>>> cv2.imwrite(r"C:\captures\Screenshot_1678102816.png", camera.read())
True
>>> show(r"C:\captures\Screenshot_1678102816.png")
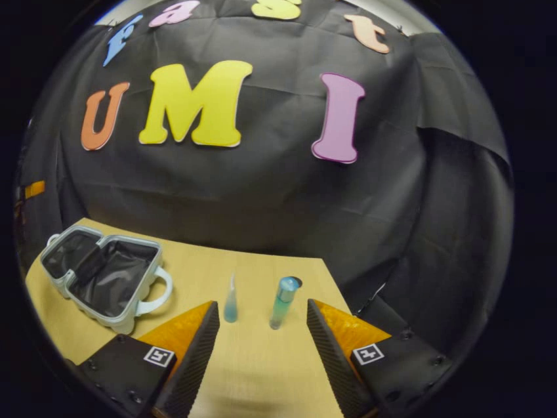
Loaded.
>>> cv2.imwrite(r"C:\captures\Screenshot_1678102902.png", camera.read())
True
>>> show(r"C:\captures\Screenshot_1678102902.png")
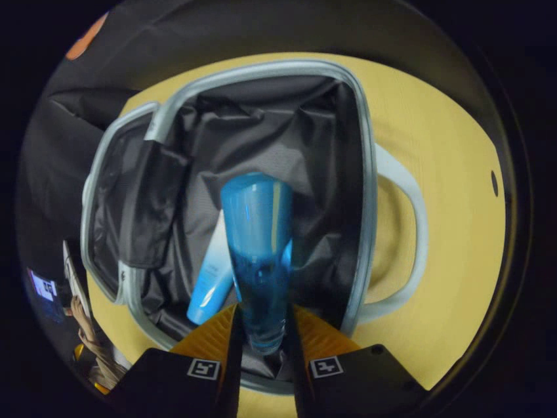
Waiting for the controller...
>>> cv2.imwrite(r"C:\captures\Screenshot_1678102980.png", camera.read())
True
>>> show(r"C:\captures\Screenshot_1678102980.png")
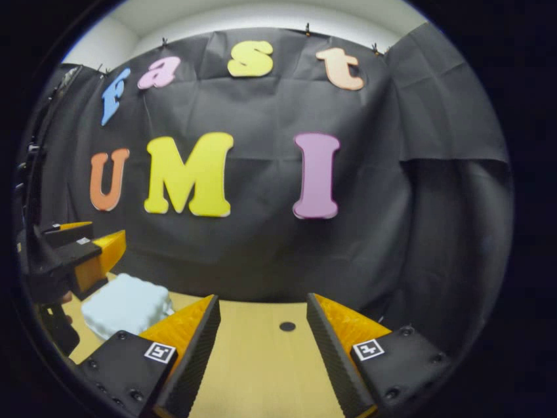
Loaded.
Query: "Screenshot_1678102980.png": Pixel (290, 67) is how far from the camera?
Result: 0.696 metres
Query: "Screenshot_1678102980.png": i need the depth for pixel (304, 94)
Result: 0.698 metres
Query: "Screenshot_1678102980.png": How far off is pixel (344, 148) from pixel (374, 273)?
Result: 0.563 metres
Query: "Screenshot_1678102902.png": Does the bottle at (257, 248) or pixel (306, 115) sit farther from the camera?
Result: pixel (306, 115)
